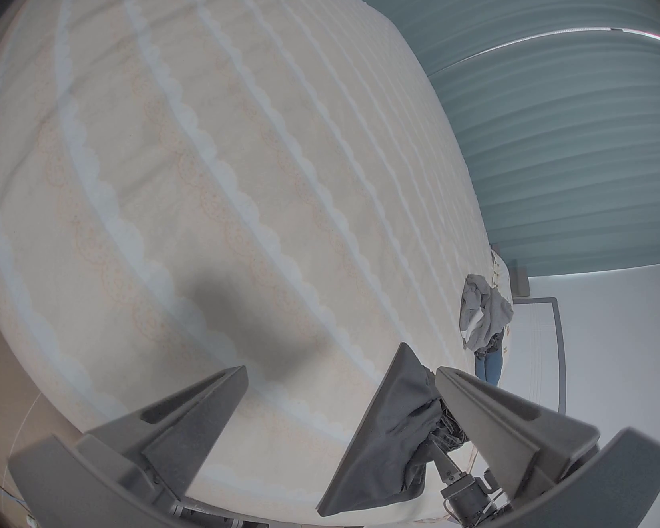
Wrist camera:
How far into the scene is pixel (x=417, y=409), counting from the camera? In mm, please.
Approximately 254 millimetres
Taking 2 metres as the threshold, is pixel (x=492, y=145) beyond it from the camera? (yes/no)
No
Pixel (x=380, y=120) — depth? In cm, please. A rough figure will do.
Approximately 30 centimetres
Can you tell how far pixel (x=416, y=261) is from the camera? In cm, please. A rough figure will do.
Approximately 32 centimetres
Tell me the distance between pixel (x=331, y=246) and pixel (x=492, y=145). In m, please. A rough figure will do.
Approximately 1.55 metres
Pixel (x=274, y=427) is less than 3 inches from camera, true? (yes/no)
No
